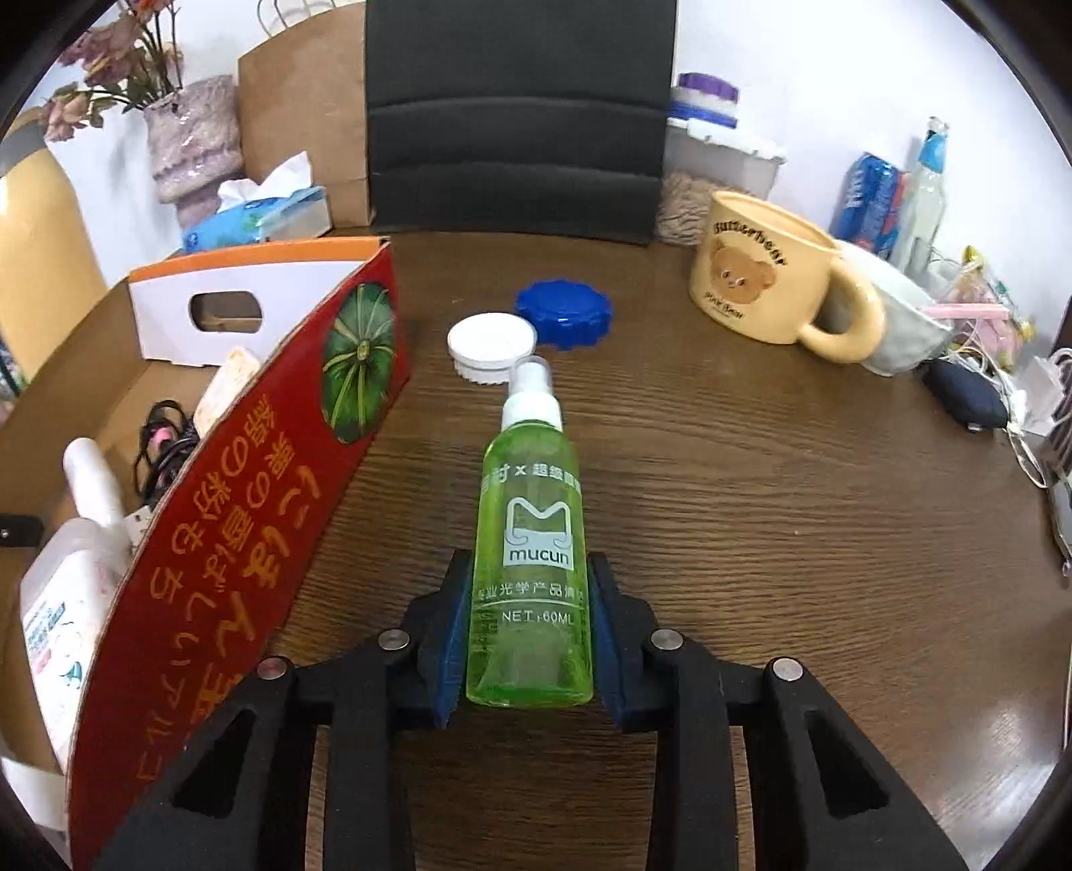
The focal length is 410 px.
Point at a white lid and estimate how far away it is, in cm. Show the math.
Pixel: (490, 345)
Edges: (448, 348), (534, 348)
Apparent size = 534 - 448 = 86 px
Physical size ≈ 3.9 cm
Distance = focal length · physical size / apparent size = 410 · 3.9 / 86 = 18.6 cm
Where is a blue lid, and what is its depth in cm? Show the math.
Pixel: (565, 311)
Edges: (514, 304), (611, 324)
Apparent size = √((611 - 514)² + (324 - 304)²) = 99 px
Physical size ≈ 5.2 cm
Distance = focal length · physical size / apparent size = 410 · 5.2 / 99 = 21.5 cm
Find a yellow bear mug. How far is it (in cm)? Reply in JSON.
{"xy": [764, 282], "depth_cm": 19.9}
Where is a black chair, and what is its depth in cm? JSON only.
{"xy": [516, 113], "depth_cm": 24.1}
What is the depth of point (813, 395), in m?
0.196
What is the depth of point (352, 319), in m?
0.126
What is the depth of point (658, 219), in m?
0.308
